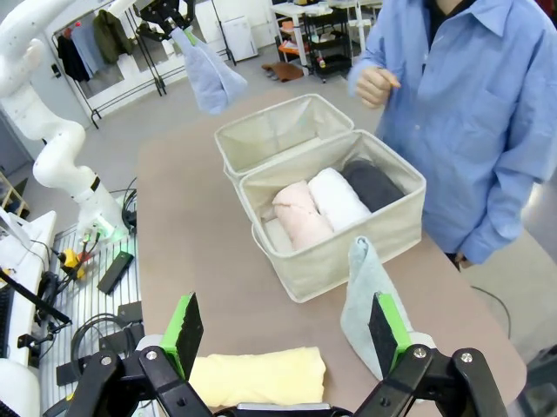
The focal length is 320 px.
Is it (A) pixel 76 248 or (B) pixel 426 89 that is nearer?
(B) pixel 426 89

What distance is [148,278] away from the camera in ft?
2.184

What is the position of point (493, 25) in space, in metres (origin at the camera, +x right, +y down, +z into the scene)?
(0.331, -0.294, 0.341)

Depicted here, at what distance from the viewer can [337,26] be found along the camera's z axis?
278.8cm

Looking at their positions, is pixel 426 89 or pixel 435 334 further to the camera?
pixel 426 89

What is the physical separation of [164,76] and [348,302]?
433.0 cm

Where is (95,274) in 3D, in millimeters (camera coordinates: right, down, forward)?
(-602, 193, 903)

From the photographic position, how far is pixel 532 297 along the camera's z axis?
119.1cm

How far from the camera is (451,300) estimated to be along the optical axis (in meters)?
0.480

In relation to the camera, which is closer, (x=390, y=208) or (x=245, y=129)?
(x=390, y=208)

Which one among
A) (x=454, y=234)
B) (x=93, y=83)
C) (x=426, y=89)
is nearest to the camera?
(x=426, y=89)

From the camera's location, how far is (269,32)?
3879 millimetres

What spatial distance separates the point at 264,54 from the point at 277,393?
4289mm

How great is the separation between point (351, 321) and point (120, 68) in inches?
172.64

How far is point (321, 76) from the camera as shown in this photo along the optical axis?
2.957 m

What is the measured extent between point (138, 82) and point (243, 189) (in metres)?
4.124

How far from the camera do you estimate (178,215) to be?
0.780m

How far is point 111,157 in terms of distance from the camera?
2945 millimetres

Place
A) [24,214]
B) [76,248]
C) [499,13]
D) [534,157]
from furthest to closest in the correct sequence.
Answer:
[24,214], [76,248], [534,157], [499,13]

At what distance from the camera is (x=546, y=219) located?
1.429 meters

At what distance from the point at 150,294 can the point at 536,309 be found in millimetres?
1665

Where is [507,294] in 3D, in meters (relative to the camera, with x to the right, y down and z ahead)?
(1.138, 0.394, 1.250)

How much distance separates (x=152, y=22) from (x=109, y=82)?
13.261 ft
